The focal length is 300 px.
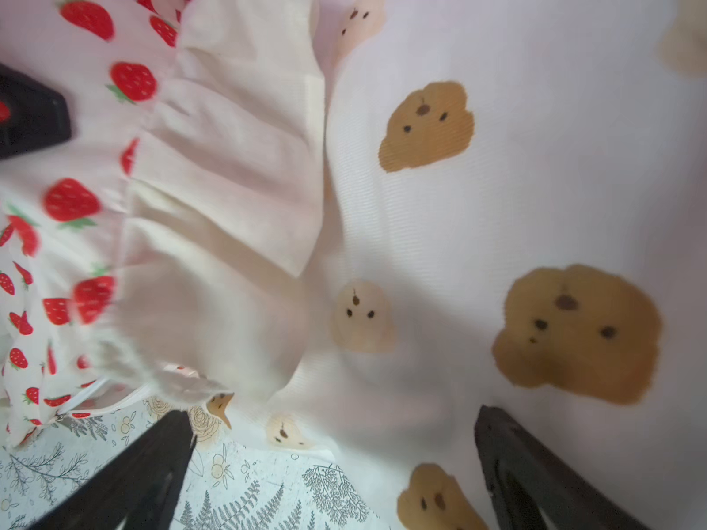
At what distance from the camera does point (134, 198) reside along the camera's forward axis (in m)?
0.09

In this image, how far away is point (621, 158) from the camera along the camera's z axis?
0.290ft

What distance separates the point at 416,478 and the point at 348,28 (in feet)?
0.63

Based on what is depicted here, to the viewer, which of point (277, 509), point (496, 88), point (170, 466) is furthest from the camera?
point (277, 509)

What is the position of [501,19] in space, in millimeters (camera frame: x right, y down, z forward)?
(49, -77, 103)

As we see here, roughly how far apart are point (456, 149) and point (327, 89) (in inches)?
2.85

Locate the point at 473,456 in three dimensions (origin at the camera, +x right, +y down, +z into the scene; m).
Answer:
(0.042, 0.063, 0.109)

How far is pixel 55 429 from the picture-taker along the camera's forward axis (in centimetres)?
26.5

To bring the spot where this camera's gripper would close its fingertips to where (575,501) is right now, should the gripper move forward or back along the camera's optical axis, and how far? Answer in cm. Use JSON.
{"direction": "back", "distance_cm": 3.2}

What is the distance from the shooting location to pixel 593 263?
3.59 inches

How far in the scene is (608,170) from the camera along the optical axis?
90 millimetres

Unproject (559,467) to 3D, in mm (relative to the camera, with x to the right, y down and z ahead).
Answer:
(47, 43, 73)

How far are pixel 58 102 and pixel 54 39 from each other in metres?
0.03

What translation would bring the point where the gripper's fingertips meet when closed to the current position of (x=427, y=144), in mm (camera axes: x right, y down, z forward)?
(34, -93, 21)

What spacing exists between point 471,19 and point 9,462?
477 mm

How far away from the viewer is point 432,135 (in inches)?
4.52

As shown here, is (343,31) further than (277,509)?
No

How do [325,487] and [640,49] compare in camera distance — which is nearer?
[640,49]

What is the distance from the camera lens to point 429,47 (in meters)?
0.12

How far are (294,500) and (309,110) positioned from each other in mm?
267

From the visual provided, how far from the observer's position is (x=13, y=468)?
0.26 metres

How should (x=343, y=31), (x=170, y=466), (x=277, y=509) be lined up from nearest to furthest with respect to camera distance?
(x=170, y=466) < (x=343, y=31) < (x=277, y=509)

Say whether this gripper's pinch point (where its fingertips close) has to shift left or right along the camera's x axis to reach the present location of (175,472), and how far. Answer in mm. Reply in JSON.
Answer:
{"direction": "left", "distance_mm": 46}

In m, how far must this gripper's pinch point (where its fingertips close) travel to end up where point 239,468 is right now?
0.21

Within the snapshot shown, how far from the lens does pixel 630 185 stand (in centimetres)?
8.8

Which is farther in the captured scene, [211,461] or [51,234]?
[211,461]

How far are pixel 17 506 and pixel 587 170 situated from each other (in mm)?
472
